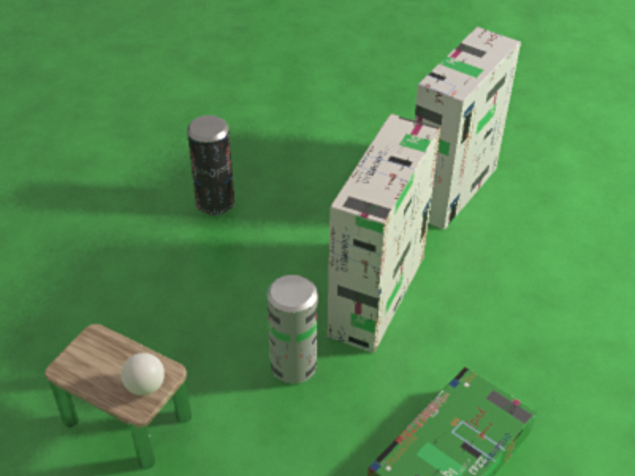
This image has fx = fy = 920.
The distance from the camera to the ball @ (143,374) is 89.8 centimeters.
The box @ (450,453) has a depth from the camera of 93.2 centimeters.
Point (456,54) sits 114.5 centimeters from the camera.
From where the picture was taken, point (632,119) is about 139.7 centimeters away.
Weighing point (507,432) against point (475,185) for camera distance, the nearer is point (507,432).
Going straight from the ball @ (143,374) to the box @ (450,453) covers 32.2 centimeters.
